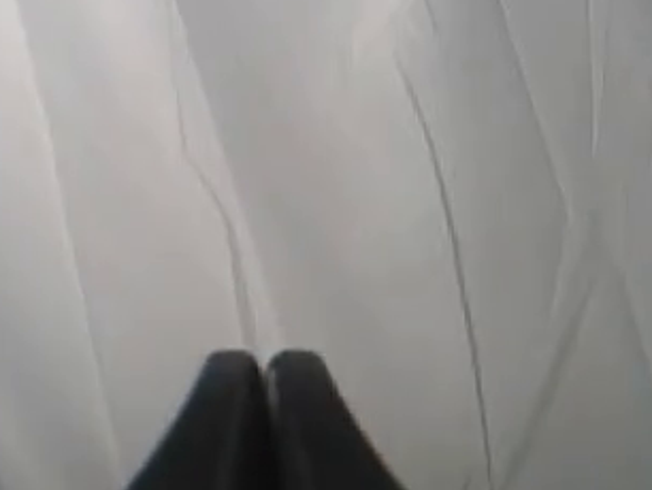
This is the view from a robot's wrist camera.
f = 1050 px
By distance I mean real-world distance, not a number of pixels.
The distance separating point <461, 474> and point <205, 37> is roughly 388 millimeters.
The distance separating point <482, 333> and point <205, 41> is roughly 311 millimeters.
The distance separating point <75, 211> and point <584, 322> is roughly 404 millimeters.
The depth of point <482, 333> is 835 millimeters.
